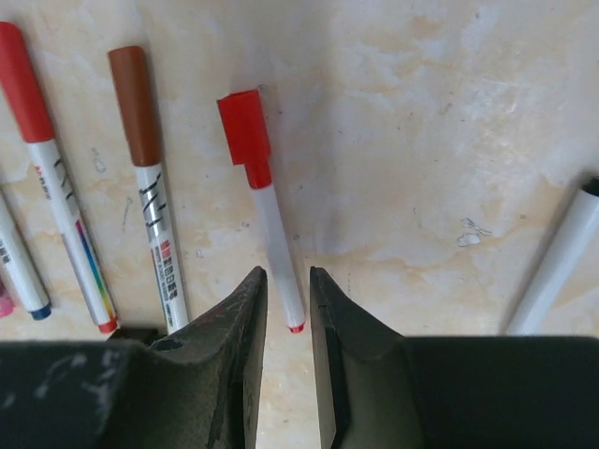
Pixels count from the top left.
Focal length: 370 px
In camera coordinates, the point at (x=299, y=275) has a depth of one hundred sixty-two millimetres.
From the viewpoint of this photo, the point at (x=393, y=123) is one hundred twenty-seven millimetres away.
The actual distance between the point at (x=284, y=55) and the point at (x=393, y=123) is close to forty-four millimetres.
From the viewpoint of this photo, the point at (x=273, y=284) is one hundred sixty-seven millimetres away.
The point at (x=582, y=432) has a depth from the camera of thirty millimetres.
